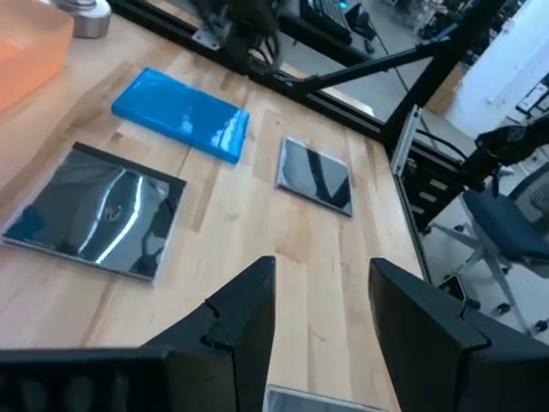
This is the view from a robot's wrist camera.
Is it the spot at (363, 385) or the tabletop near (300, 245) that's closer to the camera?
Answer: The spot at (363, 385).
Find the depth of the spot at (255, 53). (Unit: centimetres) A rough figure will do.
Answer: 62 cm.
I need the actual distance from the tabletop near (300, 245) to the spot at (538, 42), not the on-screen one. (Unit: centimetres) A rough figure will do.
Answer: 344 cm.
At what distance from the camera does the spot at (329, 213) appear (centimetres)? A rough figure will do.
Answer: 44 cm.
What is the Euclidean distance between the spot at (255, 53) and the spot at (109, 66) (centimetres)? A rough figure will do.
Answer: 24 cm.
